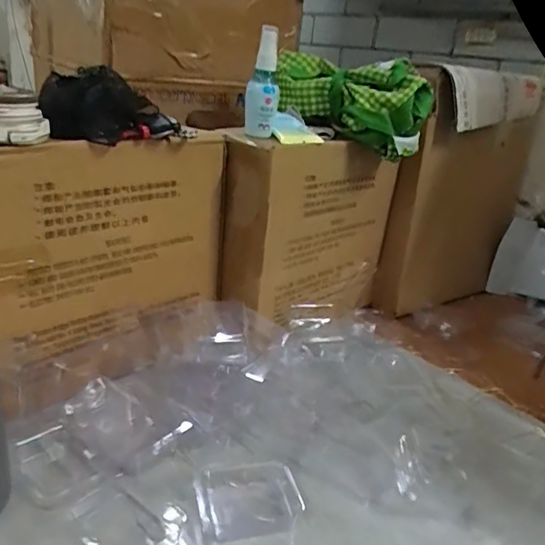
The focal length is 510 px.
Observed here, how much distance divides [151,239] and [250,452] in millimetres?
250

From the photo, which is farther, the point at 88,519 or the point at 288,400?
the point at 288,400

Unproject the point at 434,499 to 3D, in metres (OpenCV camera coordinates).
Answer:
(0.149, 0.209, 0.473)

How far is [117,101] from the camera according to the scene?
0.481m

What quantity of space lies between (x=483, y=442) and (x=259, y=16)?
0.656m

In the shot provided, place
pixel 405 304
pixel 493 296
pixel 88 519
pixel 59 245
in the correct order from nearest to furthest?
1. pixel 88 519
2. pixel 59 245
3. pixel 405 304
4. pixel 493 296

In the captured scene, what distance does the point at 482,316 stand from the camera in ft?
2.814

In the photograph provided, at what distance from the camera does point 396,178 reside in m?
0.782

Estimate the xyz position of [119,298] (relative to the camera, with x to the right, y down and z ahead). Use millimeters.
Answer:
(-168, 29, 565)

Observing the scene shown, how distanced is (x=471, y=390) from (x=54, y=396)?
49.3 centimetres

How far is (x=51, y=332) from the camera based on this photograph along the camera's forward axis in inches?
20.47

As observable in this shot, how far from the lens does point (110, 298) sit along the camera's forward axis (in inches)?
21.93

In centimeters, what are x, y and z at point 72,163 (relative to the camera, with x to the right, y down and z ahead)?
(-18.3, -10.0, 47.1)

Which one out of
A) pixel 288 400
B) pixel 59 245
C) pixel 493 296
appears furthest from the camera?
pixel 493 296

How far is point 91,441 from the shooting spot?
49.1cm

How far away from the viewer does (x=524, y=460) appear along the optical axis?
0.540 metres

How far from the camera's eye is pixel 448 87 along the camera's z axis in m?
0.711

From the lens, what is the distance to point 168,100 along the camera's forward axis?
0.778 m

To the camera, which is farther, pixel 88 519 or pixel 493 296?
pixel 493 296

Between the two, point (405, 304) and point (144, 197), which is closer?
point (144, 197)

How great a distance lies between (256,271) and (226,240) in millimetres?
52

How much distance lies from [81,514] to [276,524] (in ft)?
0.528

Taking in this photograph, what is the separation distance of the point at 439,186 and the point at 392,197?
0.071 meters
